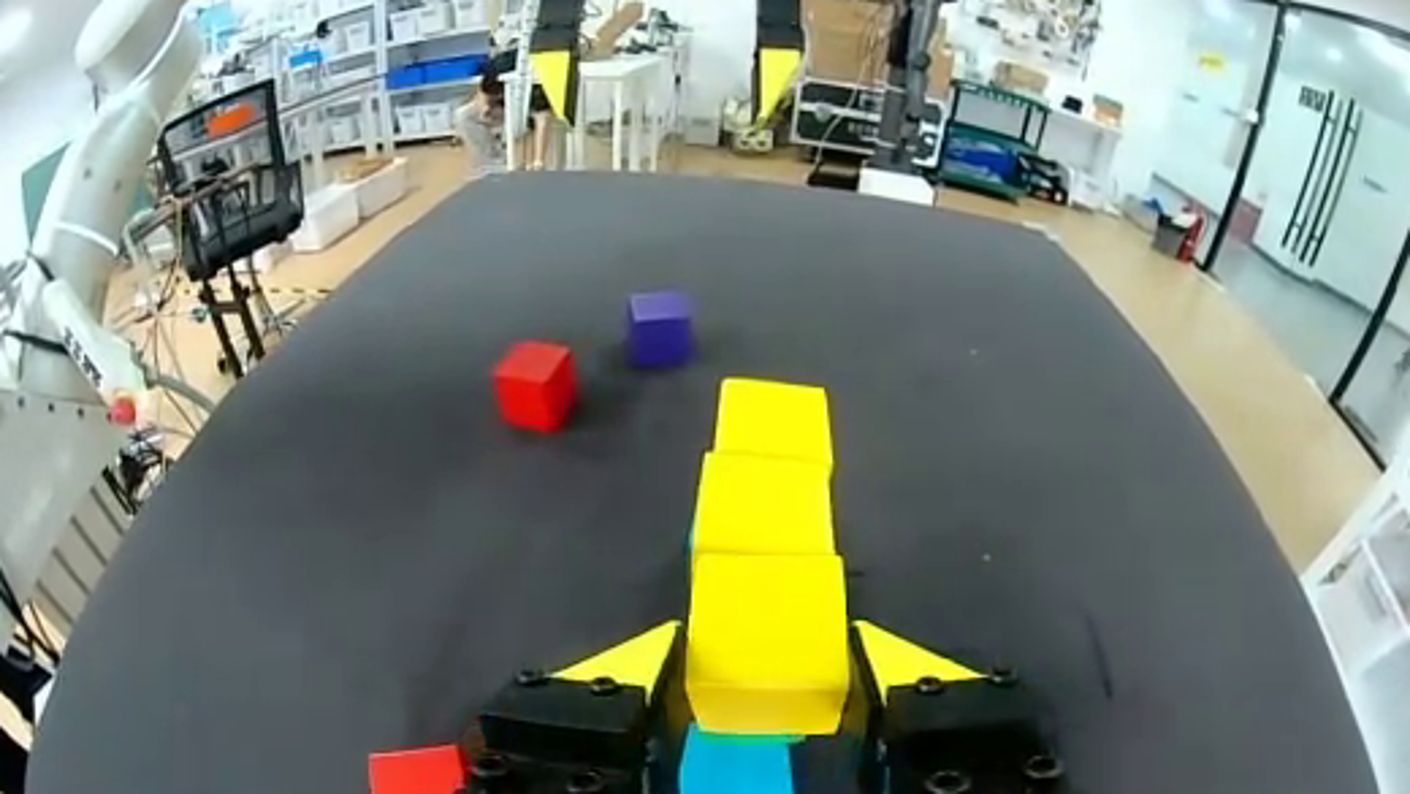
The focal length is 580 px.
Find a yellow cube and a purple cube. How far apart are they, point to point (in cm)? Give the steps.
Yellow cube: pixel (766, 630), depth ≈ 10.0 cm
Purple cube: pixel (657, 318), depth ≈ 29.7 cm
Offset across the image ≈ 11.3 cm
Depth offset = 29.7 - 10.0 = 19.7 cm
Straight-line distance = √(offset across the image² + depth offset²) = √(11.3² + 19.7²) = 22.7 cm
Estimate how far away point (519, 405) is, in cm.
25.3
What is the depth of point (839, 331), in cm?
36.5
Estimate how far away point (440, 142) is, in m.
3.42
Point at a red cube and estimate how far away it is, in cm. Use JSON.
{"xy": [538, 372], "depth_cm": 24.8}
